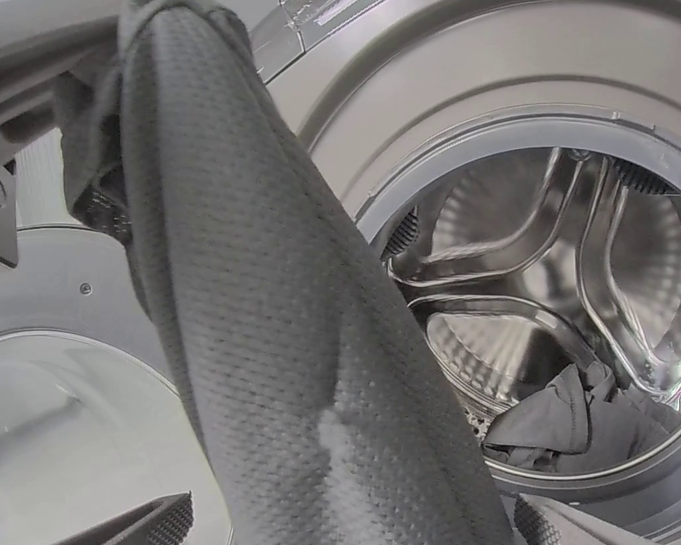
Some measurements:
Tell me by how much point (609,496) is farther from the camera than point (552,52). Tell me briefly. Point (609,496) is farther by 6.2 centimetres.
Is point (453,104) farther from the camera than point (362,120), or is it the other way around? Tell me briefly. Point (362,120) is the more distant one.
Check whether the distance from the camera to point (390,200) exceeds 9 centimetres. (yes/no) yes
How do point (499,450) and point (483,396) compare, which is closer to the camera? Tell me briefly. Pretty sure it's point (499,450).
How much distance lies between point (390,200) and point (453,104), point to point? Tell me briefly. It's about 7.1 centimetres.
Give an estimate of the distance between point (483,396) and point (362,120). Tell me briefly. Around 49.5 centimetres, point to point.
